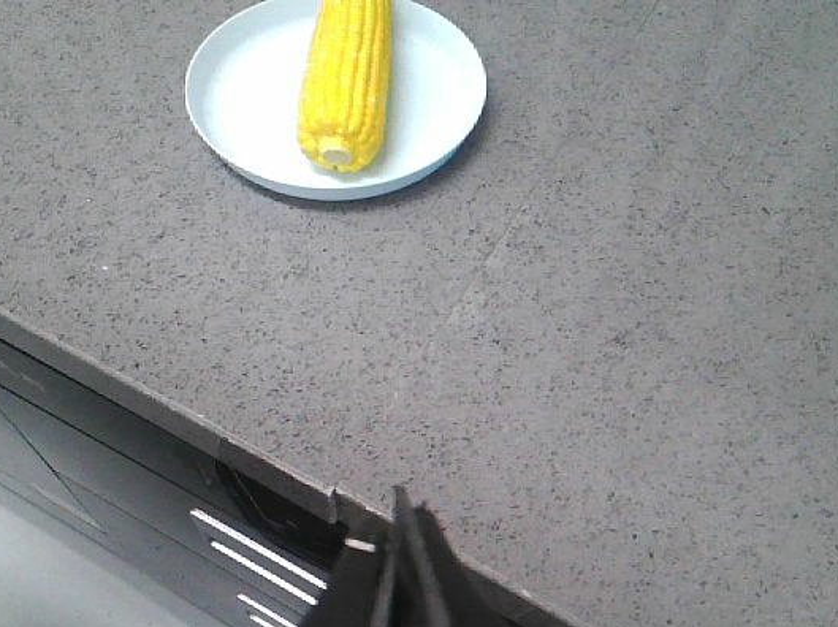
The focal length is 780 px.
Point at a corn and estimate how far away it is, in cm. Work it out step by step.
Position in the image: (344, 95)
Edges: (304, 80), (387, 87)
Size in the image = sqrt((387 - 304)^2 + (87 - 80)^2) = 83 px
Real size ≈ 4.7 cm
Depth = focal length * real size / size in the image = 780 * 4.7 / 83 = 44.2 cm
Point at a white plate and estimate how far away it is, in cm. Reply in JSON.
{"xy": [246, 72], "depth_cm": 50.7}
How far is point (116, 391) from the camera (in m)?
0.404
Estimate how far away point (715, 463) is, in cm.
36.9
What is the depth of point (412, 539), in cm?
10.3
